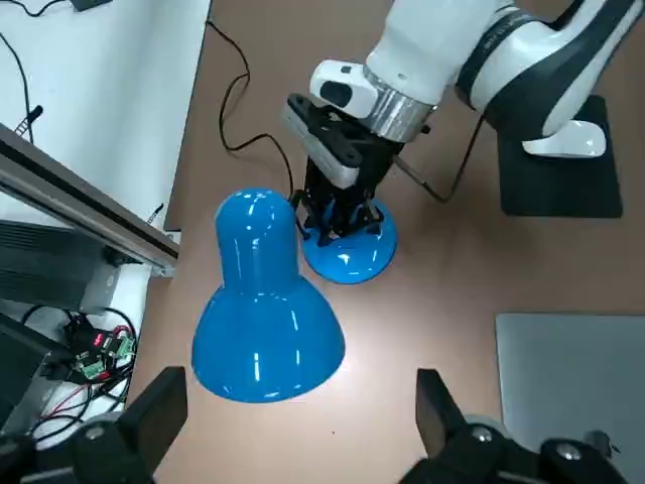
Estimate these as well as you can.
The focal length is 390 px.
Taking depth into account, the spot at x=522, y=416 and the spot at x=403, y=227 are 28.5 centimetres apart.
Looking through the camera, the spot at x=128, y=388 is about 55.7 centimetres away.
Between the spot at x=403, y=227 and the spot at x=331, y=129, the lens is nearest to the spot at x=331, y=129.
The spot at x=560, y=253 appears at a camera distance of 53.0 centimetres.
